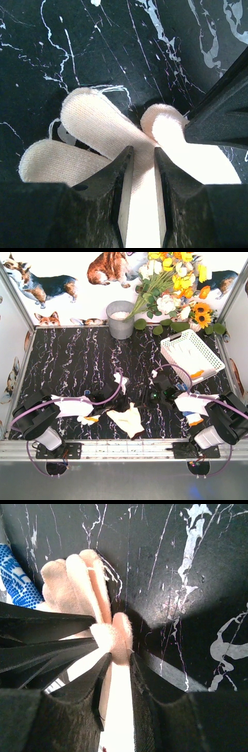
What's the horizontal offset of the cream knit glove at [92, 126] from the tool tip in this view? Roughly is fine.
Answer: Left 0.03 m.
